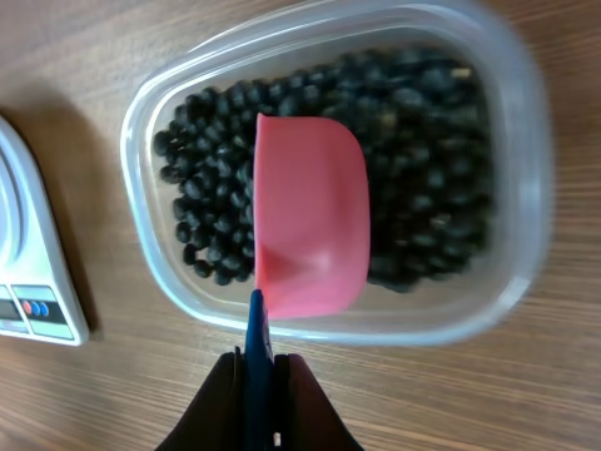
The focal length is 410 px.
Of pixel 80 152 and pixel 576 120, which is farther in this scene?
pixel 80 152

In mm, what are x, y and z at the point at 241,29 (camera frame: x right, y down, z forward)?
(-22, -71, 144)

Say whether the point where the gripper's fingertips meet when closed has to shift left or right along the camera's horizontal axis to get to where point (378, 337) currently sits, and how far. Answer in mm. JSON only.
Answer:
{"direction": "right", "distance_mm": 37}

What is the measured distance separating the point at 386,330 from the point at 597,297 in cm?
10.3

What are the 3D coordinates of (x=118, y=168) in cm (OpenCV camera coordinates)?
(-13.3, -4.2, 28.5)

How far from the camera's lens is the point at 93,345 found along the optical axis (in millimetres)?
358

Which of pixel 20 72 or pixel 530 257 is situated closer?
pixel 530 257

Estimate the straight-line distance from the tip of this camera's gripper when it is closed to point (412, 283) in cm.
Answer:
9.1

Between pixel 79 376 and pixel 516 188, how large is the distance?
415 mm

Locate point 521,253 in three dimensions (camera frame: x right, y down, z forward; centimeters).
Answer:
(6.7, 0.9, 12.9)

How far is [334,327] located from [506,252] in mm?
68

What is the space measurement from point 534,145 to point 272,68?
9.6cm

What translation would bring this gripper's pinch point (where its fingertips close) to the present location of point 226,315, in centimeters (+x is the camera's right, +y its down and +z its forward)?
(-2.5, 0.6, 8.8)

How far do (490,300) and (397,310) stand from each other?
0.037 metres

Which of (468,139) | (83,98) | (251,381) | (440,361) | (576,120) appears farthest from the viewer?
(83,98)

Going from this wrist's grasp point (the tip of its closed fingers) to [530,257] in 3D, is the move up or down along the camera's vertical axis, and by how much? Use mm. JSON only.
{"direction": "up", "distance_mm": 25}

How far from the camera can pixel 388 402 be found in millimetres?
244

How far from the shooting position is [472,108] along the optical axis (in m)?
0.144

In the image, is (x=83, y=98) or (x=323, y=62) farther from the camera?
(x=83, y=98)

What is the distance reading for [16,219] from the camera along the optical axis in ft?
0.992

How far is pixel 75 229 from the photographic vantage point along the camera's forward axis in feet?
1.061

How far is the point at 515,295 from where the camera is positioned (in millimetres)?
131

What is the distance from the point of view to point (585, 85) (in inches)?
6.61

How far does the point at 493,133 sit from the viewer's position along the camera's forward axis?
0.145 m

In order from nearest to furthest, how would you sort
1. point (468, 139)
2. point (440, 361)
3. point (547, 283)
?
point (468, 139) → point (547, 283) → point (440, 361)

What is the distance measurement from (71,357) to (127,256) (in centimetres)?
15.8

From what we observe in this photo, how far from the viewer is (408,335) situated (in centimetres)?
14.7
